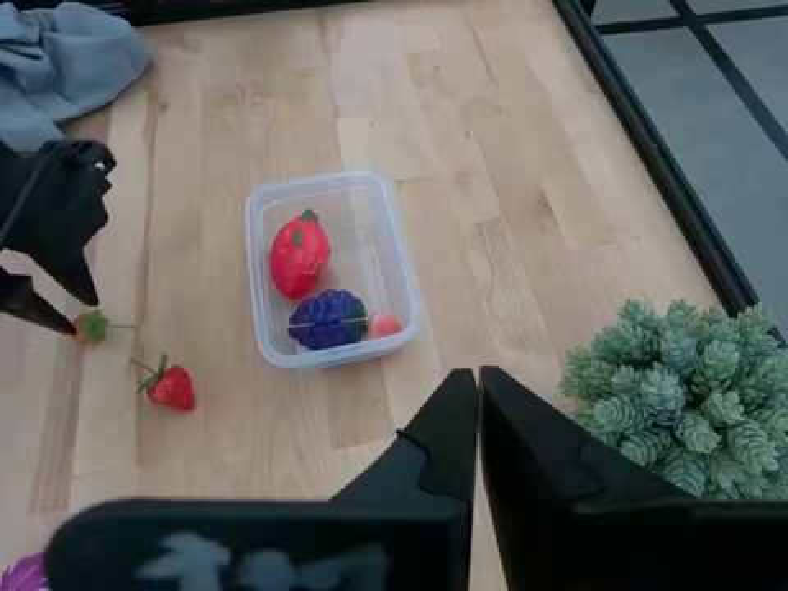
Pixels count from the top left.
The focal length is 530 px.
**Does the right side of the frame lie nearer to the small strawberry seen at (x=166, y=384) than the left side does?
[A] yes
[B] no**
[B]

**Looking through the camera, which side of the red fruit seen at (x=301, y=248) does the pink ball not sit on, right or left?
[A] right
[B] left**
[A]

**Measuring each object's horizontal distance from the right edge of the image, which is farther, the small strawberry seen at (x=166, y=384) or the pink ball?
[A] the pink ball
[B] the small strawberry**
[A]

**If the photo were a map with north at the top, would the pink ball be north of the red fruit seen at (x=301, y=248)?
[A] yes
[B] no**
[B]

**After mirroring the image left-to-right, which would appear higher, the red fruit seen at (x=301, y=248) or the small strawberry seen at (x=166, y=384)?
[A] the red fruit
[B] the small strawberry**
[A]

